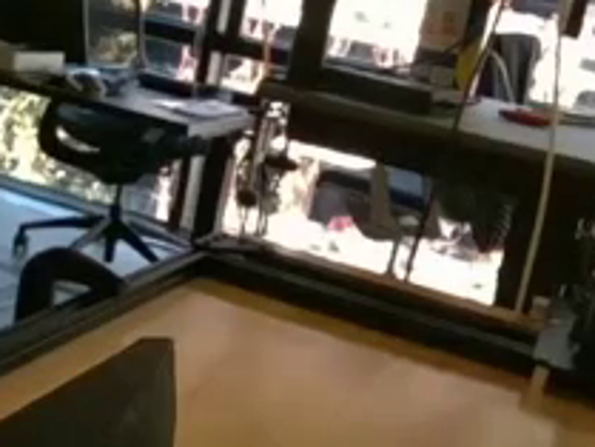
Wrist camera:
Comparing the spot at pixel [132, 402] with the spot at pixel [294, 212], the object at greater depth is the spot at pixel [294, 212].
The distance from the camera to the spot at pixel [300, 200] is 8.4 ft.
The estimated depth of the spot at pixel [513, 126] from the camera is 3.9 ft.
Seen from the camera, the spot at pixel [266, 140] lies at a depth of 4.0 ft.
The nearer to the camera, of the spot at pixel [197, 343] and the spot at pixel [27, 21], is the spot at pixel [197, 343].
